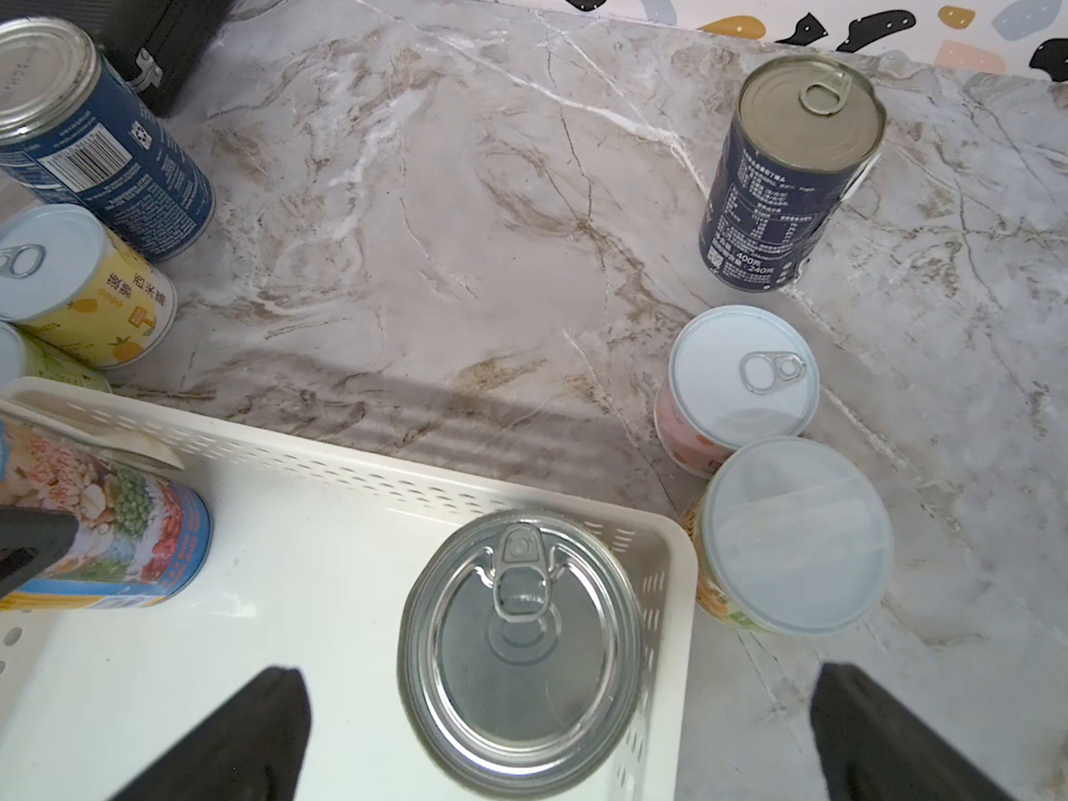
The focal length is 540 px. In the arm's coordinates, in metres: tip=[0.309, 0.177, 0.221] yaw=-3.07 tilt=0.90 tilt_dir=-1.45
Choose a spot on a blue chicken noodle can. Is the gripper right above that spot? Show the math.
Blue chicken noodle can: at (522, 649)
Where the gripper would land: (582, 675)
Offset right in the image ≈ -0.022 m
Offset up in the image ≈ 0.008 m
Image right, in the arm's axes = (cos(yaw), sin(yaw)) = (cos(-3.07), sin(-3.07)) = (-0.997, -0.072)
Image up, in the arm's axes = (-sin(yaw), cos(yaw)) = (0.072, -0.997)
Move = offset right × image right + offset up × image up = -0.022 × (-0.997, -0.072) + 0.008 × (0.072, -0.997) = (0.023, -0.006) m
New position = tip + move = (0.309, 0.177) + (0.023, -0.006) = (0.332, 0.171) m
Length of the move = √(0.023² + (-0.006)²) = 0.024 m
Lined up (within 0.02 m)? 0.024 ≥ 0.02, so no
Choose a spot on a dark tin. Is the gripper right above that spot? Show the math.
Dark tin: at (786, 166)
Where the gripper would land: (582, 675)
Offset right in the image ≈ 0.100 m
Offset up in the image ≈ 0.211 m
Image right, in the arm's axes = (cos(yaw), sin(yaw)) = (cos(-3.07), sin(-3.07)) = (-0.997, -0.072)
Image up, in the arm's axes = (-sin(yaw), cos(yaw)) = (0.072, -0.997)
Move = offset right × image right + offset up × image up = 0.100 × (-0.997, -0.072) + 0.211 × (0.072, -0.997) = (-0.085, -0.218) m
New position = tip + move = (0.309, 0.177) + (-0.085, -0.218) = (0.224, -0.041) m
Length of the move = √((-0.085)² + (-0.218)²) = 0.234 m
Lined up (within 0.02 m)? 0.234 ≥ 0.02, so no
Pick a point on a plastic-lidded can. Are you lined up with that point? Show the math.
Plastic-lidded can: at (786, 532)
Where the gripper would land: (582, 675)
Offset right in the image ≈ 0.083 m
Offset up in the image ≈ 0.049 m
Image right, in the arm's axes = (cos(yaw), sin(yaw)) = (cos(-3.07), sin(-3.07)) = (-0.997, -0.072)
Image up, in the arm's axes = (-sin(yaw), cos(yaw)) = (0.072, -0.997)
Move = offset right × image right + offset up × image up = 0.083 × (-0.997, -0.072) + 0.049 × (0.072, -0.997) = (-0.079, -0.055) m
New position = tip + move = (0.309, 0.177) + (-0.079, -0.055) = (0.230, 0.122) m
Length of the move = √((-0.079)² + (-0.055)²) = 0.096 m
Lined up (within 0.02 m)? 0.096 ≥ 0.02, so no
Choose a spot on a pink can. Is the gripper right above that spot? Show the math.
Pink can: at (728, 390)
Where the gripper would land: (582, 675)
Offset right in the image ≈ 0.072 m
Offset up in the image ≈ 0.120 m
Image right, in the arm's axes = (cos(yaw), sin(yaw)) = (cos(-3.07), sin(-3.07)) = (-0.997, -0.072)
Image up, in the arm's axes = (-sin(yaw), cos(yaw)) = (0.072, -0.997)
Move = offset right × image right + offset up × image up = 0.072 × (-0.997, -0.072) + 0.120 × (0.072, -0.997) = (-0.063, -0.125) m
New position = tip + move = (0.309, 0.177) + (-0.063, -0.125) = (0.246, 0.052) m
Length of the move = √((-0.063)² + (-0.125)²) = 0.140 m
Lined up (within 0.02 m)? 0.140 ≥ 0.02, so no
